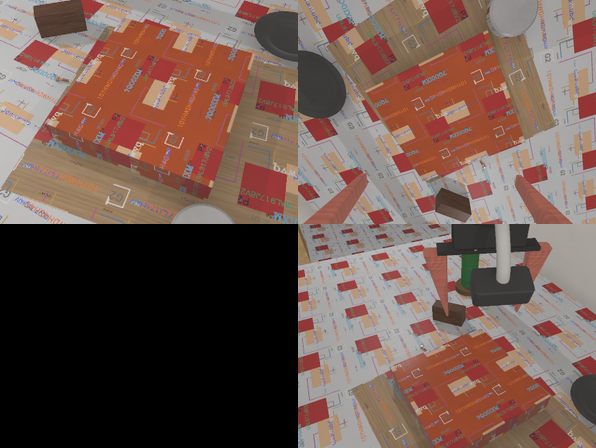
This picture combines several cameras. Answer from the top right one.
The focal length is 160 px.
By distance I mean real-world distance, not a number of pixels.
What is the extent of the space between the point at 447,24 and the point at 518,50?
0.509ft

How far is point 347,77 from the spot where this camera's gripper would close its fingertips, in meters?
0.340

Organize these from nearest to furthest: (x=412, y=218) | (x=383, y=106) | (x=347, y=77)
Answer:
(x=383, y=106) < (x=347, y=77) < (x=412, y=218)

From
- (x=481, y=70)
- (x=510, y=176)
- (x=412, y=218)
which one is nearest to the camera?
(x=481, y=70)

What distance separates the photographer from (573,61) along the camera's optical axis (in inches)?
13.25

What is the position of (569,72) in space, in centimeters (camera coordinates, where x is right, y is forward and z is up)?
(26.7, 34.4, 8.6)

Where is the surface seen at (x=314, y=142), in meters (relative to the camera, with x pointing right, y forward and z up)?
(-0.331, 0.396, -0.076)

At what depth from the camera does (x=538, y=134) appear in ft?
1.288

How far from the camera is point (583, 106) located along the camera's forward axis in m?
0.370

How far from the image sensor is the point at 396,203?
46.4 cm

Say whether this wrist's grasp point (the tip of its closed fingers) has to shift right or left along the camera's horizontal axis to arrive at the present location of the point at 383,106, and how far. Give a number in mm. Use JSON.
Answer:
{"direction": "left", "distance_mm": 124}

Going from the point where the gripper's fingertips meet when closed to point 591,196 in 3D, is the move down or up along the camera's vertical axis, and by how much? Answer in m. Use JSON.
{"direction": "down", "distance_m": 0.198}

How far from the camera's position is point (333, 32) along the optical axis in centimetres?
31.5

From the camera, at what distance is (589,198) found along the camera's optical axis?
46.2cm

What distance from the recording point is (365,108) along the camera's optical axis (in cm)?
36.8

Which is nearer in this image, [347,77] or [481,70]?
[481,70]

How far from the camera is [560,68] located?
0.340 metres

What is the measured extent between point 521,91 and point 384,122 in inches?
12.89

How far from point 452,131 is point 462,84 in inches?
4.01

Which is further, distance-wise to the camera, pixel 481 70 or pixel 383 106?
pixel 383 106

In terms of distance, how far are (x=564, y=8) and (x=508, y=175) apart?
0.401 metres

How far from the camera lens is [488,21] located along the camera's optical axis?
0.978ft

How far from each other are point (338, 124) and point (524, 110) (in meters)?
0.447

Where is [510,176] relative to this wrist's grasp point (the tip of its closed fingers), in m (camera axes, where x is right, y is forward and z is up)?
(0.178, 0.325, -0.130)

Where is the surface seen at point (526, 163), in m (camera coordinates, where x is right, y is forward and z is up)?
(0.212, 0.422, -0.139)

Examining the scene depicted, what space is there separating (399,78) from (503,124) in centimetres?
22.9
